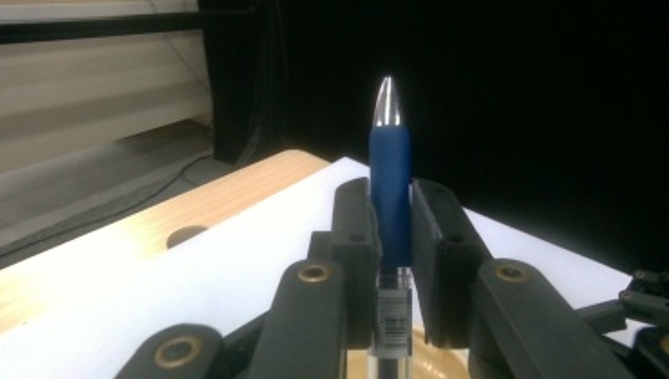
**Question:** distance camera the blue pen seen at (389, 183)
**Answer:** 0.10 meters.

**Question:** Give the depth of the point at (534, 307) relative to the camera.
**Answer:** 0.06 meters.

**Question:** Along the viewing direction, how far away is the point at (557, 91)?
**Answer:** 0.62 meters.

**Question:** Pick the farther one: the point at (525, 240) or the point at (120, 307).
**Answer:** The point at (525, 240).

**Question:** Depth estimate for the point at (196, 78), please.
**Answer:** 1.66 meters.

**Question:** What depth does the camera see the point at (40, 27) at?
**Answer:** 0.86 meters.

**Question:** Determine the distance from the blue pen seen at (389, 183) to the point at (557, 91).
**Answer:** 0.65 meters.

